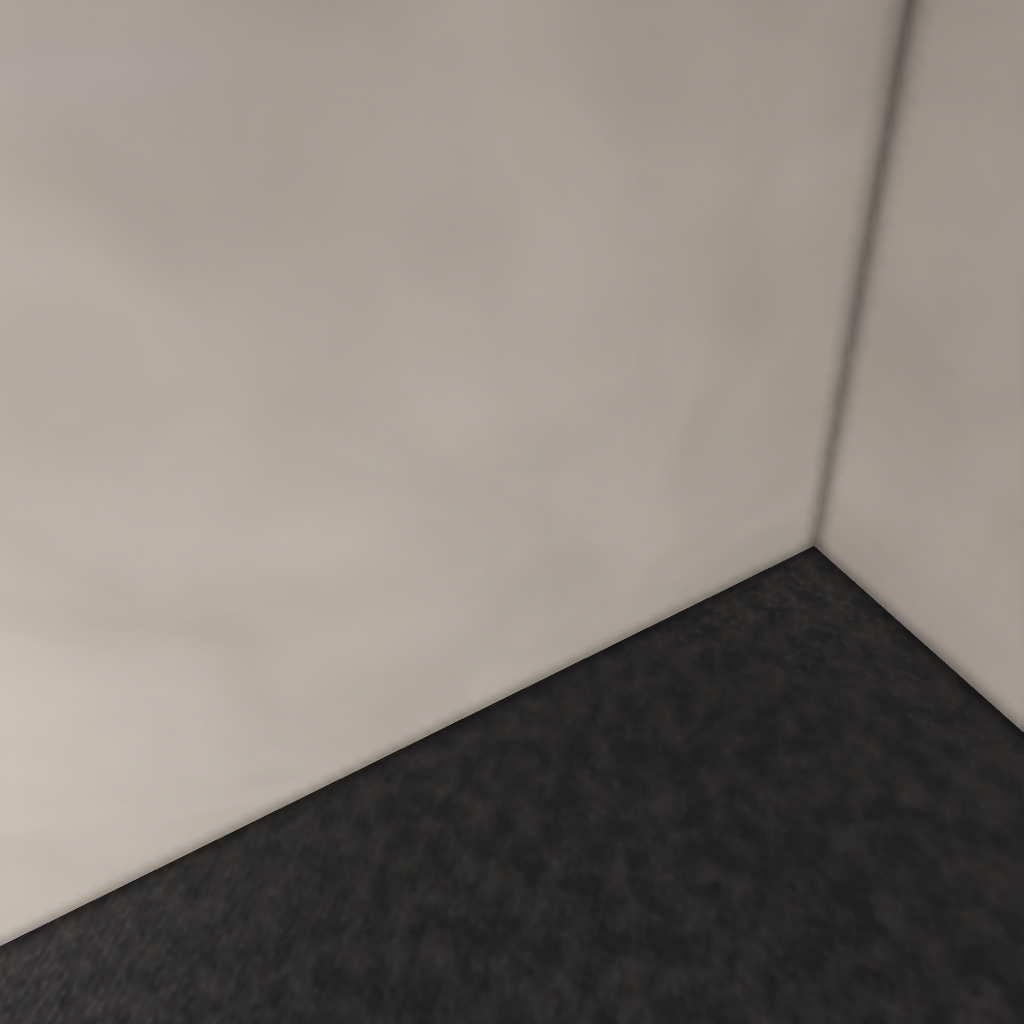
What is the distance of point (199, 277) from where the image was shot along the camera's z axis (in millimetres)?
608

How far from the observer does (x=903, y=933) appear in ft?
2.855

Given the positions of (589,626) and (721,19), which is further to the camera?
(589,626)

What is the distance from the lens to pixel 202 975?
1.029 metres

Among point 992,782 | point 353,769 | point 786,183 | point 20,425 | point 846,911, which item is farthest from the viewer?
point 353,769

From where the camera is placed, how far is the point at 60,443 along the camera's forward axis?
65.2 centimetres

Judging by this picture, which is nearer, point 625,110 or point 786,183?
point 625,110

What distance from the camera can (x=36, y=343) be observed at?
1.937ft

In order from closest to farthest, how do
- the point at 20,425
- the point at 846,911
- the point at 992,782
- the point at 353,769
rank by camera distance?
the point at 20,425 < the point at 846,911 < the point at 992,782 < the point at 353,769

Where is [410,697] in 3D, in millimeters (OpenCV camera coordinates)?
(-186, 340, 1143)

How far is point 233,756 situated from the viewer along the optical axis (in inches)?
41.67

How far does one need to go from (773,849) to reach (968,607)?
49.9 cm

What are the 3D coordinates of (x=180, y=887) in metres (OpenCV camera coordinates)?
(-0.605, 0.685, 1.138)

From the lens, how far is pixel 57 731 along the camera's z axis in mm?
884

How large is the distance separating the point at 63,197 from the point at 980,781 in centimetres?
138.7

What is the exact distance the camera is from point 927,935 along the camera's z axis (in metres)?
0.863

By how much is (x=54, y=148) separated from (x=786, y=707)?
124.7cm

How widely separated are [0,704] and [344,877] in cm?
60.3

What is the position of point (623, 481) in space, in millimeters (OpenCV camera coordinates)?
(180, -49, 1006)

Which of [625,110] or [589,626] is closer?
[625,110]

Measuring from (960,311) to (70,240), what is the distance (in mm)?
1003

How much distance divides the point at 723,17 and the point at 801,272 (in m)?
0.352

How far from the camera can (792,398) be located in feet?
3.402
